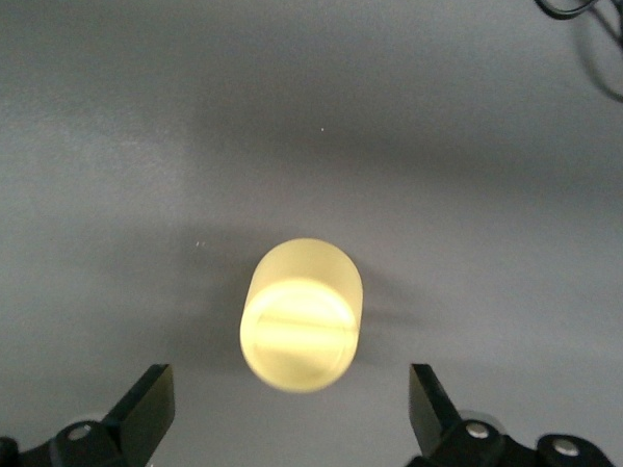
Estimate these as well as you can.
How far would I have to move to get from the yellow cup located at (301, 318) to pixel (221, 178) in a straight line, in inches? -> 4.7 inches
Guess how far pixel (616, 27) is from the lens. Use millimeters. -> 251 millimeters
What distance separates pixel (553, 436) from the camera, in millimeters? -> 101 millimeters
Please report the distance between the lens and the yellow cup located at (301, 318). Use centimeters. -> 18.6 centimeters
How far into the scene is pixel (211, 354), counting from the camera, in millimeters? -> 274 millimeters
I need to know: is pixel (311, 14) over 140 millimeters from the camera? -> yep
